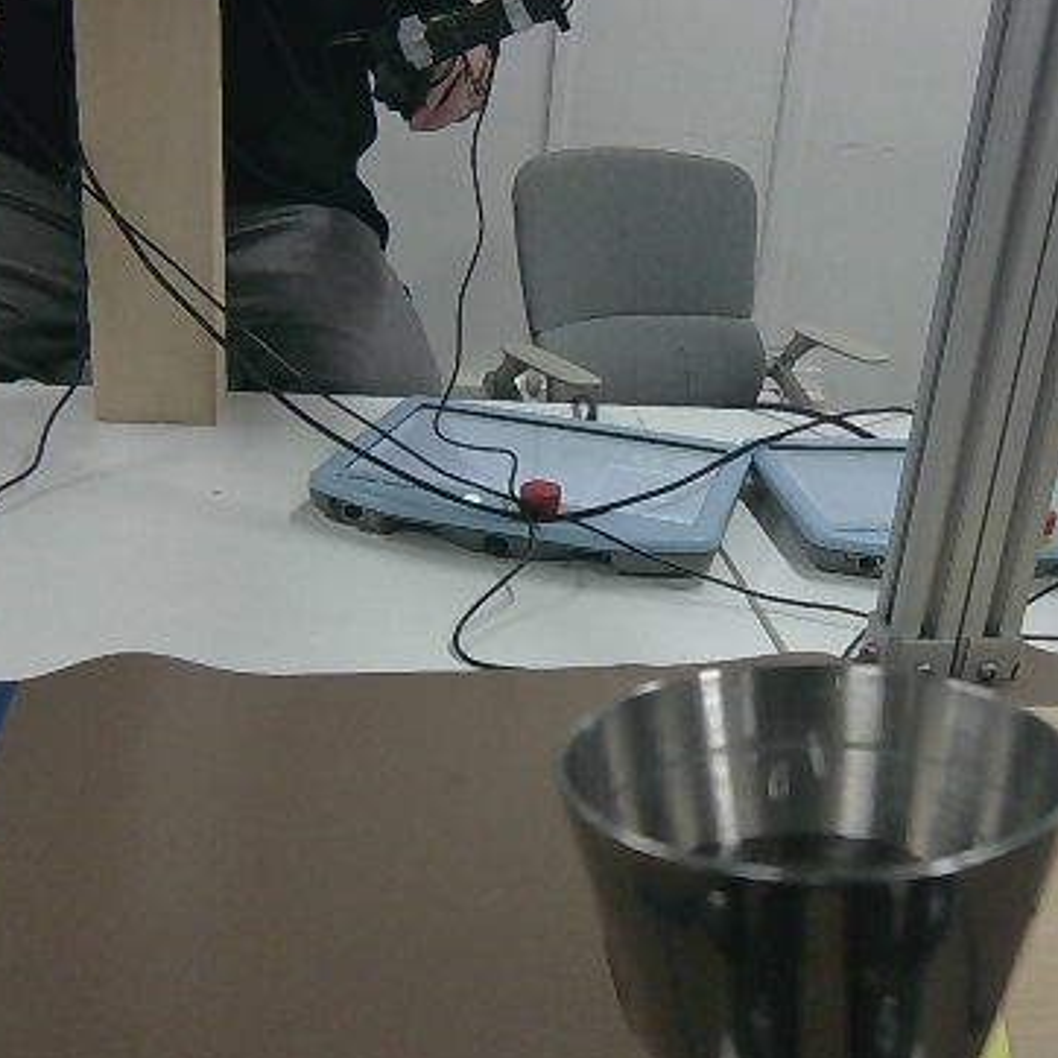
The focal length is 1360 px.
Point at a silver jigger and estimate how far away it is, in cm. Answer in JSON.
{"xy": [813, 843], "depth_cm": 14.5}
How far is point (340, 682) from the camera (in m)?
0.567
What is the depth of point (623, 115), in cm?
240.0
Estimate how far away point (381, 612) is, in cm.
85.2
